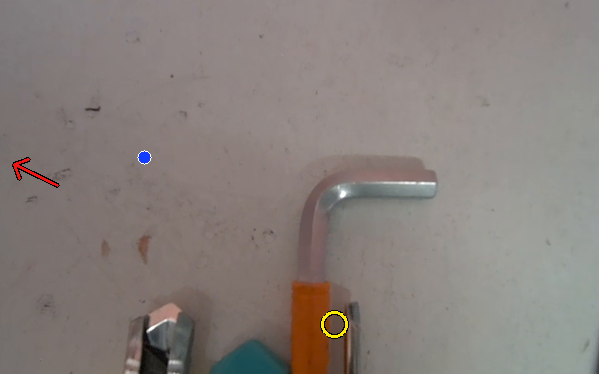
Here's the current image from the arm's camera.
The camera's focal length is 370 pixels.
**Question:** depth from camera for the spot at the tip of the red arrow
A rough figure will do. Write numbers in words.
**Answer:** Twelve centimetres.

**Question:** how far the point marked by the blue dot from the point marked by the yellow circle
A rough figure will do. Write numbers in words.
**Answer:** Eight centimetres.

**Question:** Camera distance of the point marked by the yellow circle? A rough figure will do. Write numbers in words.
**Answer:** Eleven centimetres.

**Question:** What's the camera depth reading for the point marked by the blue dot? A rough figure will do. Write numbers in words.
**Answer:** Twelve centimetres.

